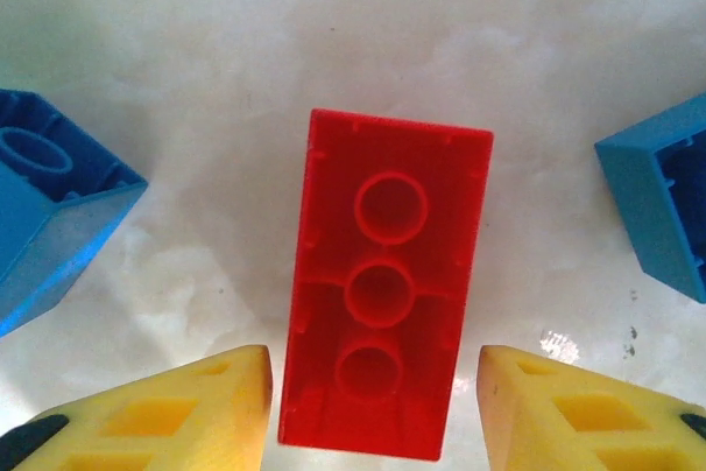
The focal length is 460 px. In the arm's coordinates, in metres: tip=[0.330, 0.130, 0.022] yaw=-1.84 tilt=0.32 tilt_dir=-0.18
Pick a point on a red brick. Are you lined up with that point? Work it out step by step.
Red brick: at (385, 285)
Spot straight below the gripper: (376, 369)
Gap right in the image ~ 0.001 m
Gap up in the image ~ 0.022 m
Image right, in the arm's axes = (cos(yaw), sin(yaw)) = (cos(-1.84), sin(-1.84)) = (-0.266, -0.964)
Image up, in the arm's axes = (-sin(yaw), cos(yaw)) = (0.964, -0.266)
Move = gap right * image right + gap up * image up = 0.001 * (-0.266, -0.964) + 0.022 * (0.964, -0.266) = (0.021, -0.007) m
Goal = tip + move = (0.330, 0.130) + (0.021, -0.007) = (0.351, 0.123) m
Length of the move = sqrt(0.021**2 + (-0.007)**2) = 0.022 m
Lined up (within 0.02 m)? 0.022 >= 0.02, so no
